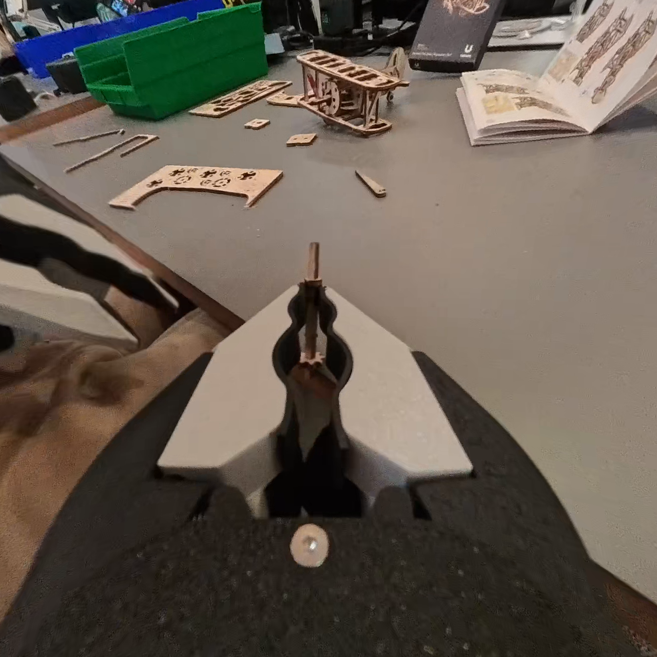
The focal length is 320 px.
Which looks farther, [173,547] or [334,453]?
[334,453]

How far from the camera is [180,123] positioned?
49.4 cm

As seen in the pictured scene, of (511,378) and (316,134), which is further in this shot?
(316,134)

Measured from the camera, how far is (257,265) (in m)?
0.222

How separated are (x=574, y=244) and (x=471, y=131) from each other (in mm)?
177

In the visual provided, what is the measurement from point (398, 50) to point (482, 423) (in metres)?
0.457

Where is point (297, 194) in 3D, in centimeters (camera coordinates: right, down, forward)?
(-2.8, -11.9, 28.2)

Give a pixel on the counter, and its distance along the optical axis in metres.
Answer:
[513,251], 0.195 metres

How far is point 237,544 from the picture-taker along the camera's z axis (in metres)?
0.050

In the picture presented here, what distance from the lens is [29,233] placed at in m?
0.151

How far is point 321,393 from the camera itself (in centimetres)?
15.9

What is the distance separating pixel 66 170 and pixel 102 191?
13.2cm

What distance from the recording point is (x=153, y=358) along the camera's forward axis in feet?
0.609

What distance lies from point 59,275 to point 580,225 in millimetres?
304

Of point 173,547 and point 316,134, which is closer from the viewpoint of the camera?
point 173,547

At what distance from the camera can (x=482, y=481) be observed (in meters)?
0.064

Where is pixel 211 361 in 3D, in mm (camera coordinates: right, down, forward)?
(-34, 9, 91)

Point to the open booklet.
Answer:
(534, 107)

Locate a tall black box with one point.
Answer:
[467,3]

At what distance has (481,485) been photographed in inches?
2.50
